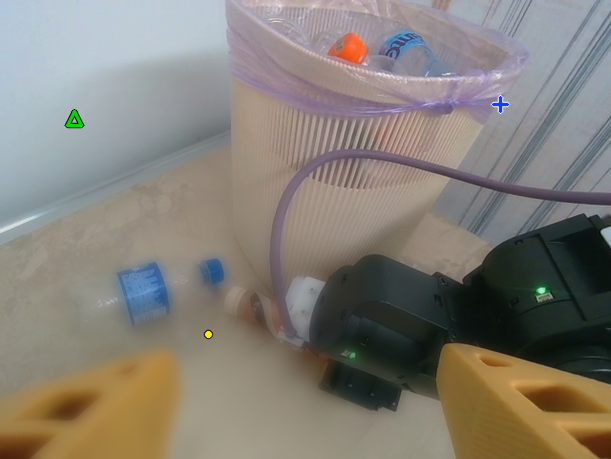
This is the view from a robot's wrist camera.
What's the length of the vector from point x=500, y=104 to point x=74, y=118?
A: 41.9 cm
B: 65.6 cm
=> B
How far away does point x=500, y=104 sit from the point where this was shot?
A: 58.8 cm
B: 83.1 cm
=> A
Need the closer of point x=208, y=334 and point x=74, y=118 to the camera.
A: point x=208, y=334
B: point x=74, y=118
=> A
